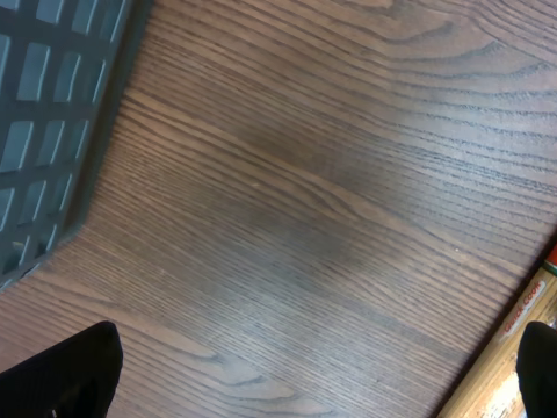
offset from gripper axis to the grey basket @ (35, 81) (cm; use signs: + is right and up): -13, 5
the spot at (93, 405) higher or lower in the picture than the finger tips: lower
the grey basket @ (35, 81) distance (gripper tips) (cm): 18
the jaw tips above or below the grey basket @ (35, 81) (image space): below
